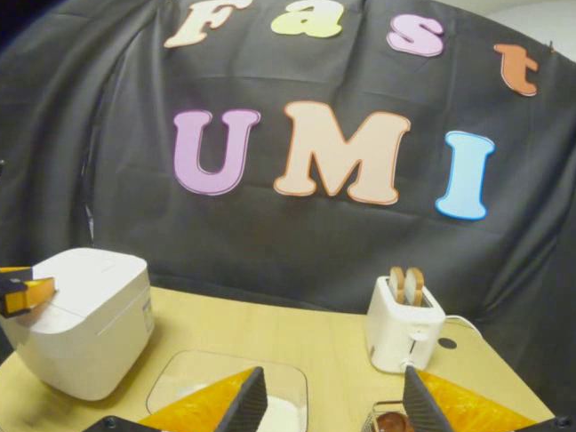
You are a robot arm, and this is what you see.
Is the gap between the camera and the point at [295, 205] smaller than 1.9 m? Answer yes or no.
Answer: Yes.
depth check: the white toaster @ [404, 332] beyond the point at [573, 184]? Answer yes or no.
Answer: No.
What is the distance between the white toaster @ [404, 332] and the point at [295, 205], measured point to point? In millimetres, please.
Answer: 496 mm.
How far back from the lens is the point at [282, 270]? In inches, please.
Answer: 33.3 in.
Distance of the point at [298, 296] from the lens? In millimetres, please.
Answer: 853 mm.
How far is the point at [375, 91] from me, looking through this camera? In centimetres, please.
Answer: 74.6 cm.
